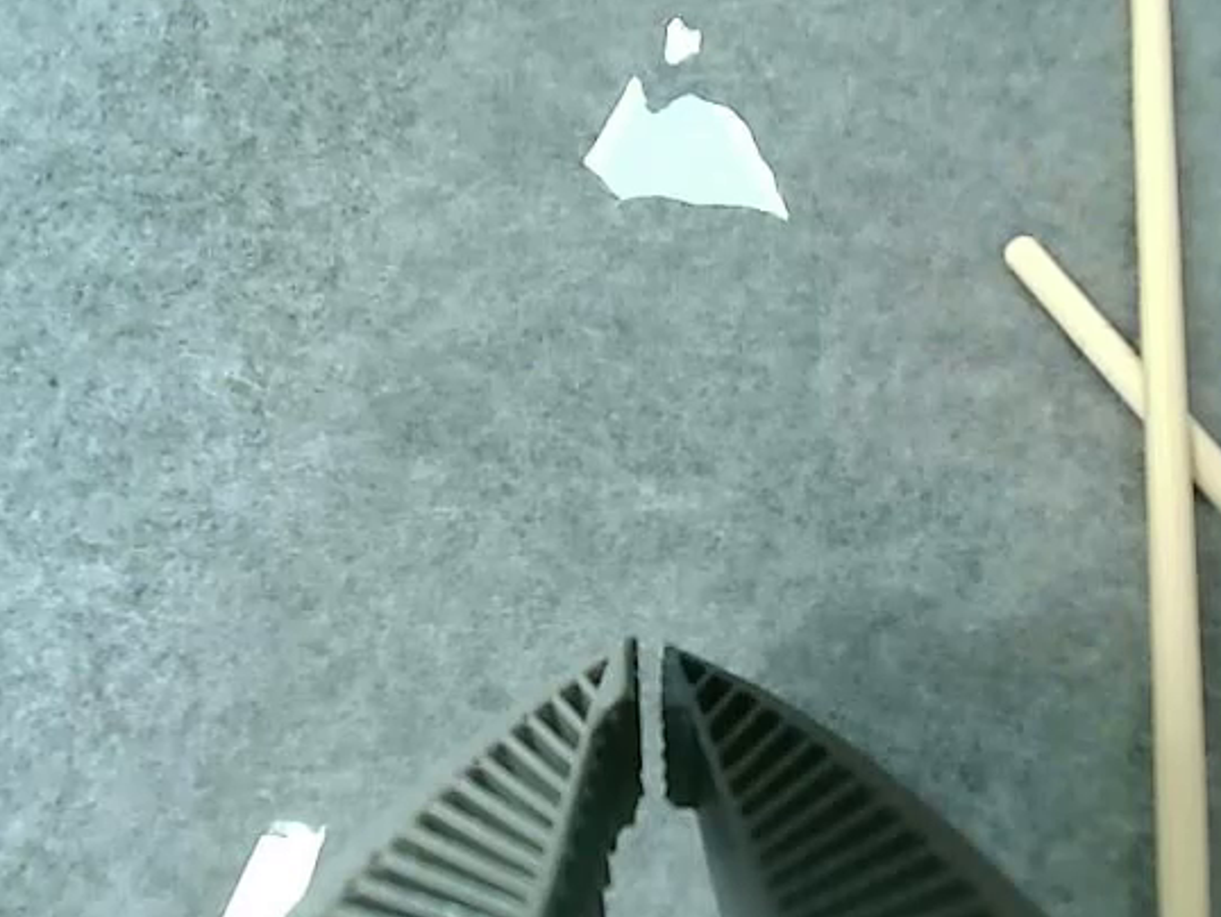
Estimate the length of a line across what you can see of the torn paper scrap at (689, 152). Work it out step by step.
True span ≈ 1.7 cm
Edges: (684, 199), (696, 98)
Span in pixels = sqrt((696 - 684)^2 + (199 - 98)^2) = 102 px
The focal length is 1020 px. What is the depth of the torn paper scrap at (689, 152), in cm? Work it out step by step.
Distance from the camera = focal length * true span / span in pixels = 1020 * 1.7 / 102 = 17.0 cm
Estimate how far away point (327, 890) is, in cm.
9.0
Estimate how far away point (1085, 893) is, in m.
0.13
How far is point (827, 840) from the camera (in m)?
0.10
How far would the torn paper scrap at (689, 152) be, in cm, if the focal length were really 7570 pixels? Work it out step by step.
Distance from the camera = focal length * true span / span in pixels = 7570 * 1.7 / 102 = 126.2 cm
